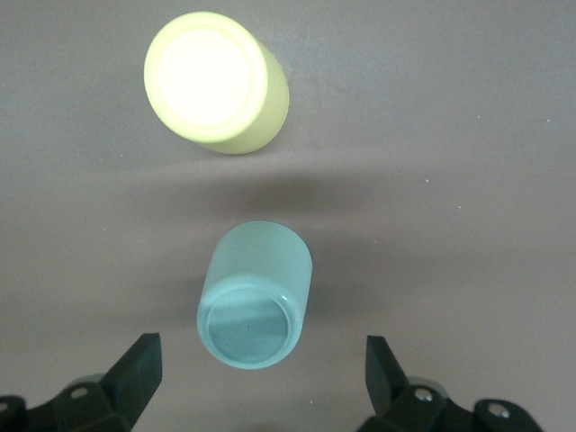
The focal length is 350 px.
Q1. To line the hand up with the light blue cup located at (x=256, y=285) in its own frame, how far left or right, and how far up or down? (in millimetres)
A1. left 6 mm and up 23 mm

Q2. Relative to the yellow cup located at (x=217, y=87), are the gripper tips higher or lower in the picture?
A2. lower

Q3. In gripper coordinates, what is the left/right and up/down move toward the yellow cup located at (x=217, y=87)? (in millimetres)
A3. left 22 mm and up 118 mm

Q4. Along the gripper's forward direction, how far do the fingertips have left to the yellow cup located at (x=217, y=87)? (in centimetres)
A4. 0.6 cm

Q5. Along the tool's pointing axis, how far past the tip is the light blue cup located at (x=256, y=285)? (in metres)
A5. 0.017 m

